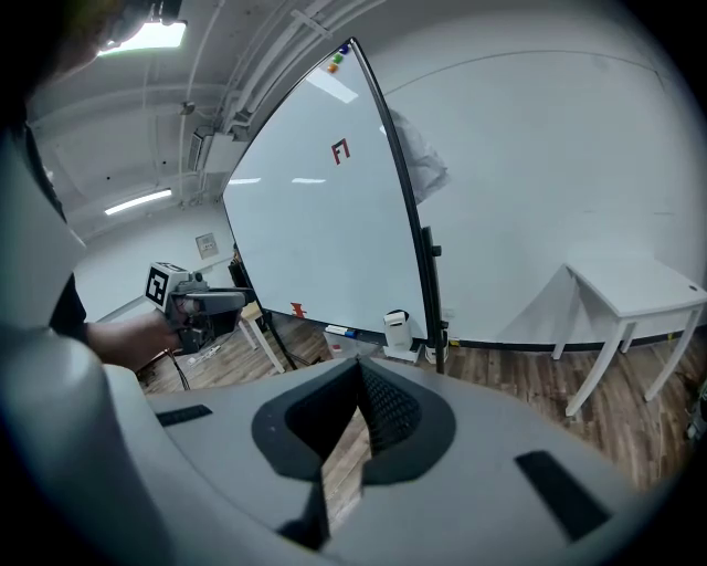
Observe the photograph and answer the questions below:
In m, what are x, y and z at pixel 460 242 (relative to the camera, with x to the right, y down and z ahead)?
(0.723, -0.255, 1.040)

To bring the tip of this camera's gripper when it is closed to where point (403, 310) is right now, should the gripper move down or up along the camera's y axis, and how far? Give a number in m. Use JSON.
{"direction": "down", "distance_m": 0.036}

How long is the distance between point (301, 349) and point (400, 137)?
2234mm

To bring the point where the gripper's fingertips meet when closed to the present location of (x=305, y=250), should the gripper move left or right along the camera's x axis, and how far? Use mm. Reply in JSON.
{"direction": "left", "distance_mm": 187}

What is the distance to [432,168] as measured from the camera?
12.37 inches

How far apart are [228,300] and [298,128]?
55.3 centimetres

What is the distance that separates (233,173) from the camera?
74.4 centimetres

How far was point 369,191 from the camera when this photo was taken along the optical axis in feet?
1.269

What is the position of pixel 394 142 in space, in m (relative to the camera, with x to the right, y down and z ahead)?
(0.085, -0.302, 0.302)

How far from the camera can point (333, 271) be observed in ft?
1.866

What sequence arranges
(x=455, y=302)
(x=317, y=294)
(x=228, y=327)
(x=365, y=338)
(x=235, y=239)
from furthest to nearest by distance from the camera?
1. (x=455, y=302)
2. (x=235, y=239)
3. (x=317, y=294)
4. (x=365, y=338)
5. (x=228, y=327)

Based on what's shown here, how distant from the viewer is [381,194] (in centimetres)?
37.2

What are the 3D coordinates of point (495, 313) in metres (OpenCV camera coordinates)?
(1.073, 0.265, 1.055)

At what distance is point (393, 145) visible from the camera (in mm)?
307

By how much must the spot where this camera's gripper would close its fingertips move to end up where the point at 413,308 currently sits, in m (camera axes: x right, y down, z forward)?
(0.166, 0.030, 0.339)

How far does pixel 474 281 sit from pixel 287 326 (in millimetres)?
2721

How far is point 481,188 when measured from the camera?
2.715 ft

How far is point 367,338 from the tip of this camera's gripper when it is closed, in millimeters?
481

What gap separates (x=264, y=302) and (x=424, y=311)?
43.12 inches

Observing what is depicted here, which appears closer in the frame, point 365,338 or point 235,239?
point 365,338

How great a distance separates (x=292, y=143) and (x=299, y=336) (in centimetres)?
233.1

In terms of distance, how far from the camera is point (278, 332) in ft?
8.419

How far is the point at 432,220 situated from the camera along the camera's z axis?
1092 mm

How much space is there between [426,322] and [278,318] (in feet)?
10.502

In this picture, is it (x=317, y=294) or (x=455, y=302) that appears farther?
(x=455, y=302)

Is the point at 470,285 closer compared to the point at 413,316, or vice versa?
the point at 413,316

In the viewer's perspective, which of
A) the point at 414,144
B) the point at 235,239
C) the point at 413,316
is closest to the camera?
the point at 414,144
